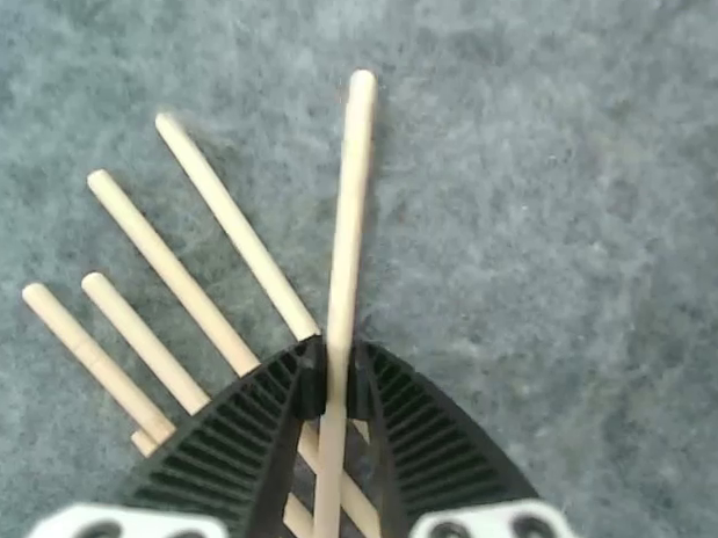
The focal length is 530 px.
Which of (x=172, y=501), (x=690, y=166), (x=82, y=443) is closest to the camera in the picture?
(x=172, y=501)

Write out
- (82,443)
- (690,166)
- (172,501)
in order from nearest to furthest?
1. (172,501)
2. (690,166)
3. (82,443)

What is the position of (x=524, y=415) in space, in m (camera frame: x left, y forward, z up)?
(-0.040, 0.128, -0.035)

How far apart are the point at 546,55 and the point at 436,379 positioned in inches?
3.25

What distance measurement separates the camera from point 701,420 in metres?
0.122

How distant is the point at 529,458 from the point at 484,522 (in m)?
0.060

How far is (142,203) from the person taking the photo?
141mm

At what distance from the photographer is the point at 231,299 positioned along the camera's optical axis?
138 millimetres

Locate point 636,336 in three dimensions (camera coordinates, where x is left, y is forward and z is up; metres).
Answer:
(-0.065, 0.124, -0.016)

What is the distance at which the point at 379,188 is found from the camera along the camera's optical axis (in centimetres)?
13.2

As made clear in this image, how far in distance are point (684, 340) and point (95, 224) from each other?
5.92 inches

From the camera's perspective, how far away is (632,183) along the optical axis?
12.4cm

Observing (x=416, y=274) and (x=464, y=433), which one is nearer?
(x=464, y=433)

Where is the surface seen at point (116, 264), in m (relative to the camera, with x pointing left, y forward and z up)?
(0.065, 0.142, 0.001)

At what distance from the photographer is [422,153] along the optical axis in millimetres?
130

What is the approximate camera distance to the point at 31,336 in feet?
0.477

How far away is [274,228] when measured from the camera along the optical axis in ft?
0.446

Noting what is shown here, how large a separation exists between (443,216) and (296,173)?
0.039m

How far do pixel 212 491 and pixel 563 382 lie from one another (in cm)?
8.4

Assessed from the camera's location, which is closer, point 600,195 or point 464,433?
point 464,433

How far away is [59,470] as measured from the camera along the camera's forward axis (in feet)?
0.476

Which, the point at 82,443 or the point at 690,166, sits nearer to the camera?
the point at 690,166

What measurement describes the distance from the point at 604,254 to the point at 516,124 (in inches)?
1.46
